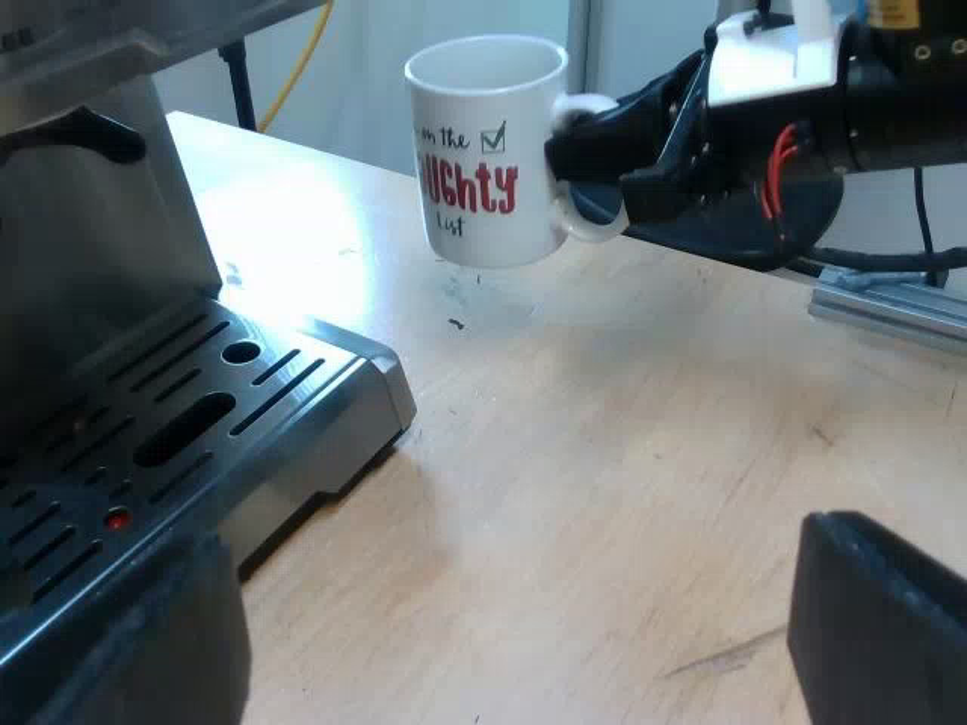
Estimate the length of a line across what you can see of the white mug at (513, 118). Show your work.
True size ~ 11.8 cm
Endpoints: (503, 35), (532, 261)
Apparent size = sqrt((532 - 503)**2 + (261 - 35)**2) = 228 px
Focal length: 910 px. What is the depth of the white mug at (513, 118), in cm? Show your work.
Depth = focal length * true size / apparent size = 910 * 11.8 / 228 = 47.1 cm
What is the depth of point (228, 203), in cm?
70.5
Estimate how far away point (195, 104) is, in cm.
151.8
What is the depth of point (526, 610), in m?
0.410
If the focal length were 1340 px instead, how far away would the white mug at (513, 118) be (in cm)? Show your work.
Depth = focal length * true size / apparent size = 1340 * 11.8 / 228 = 69.4 cm
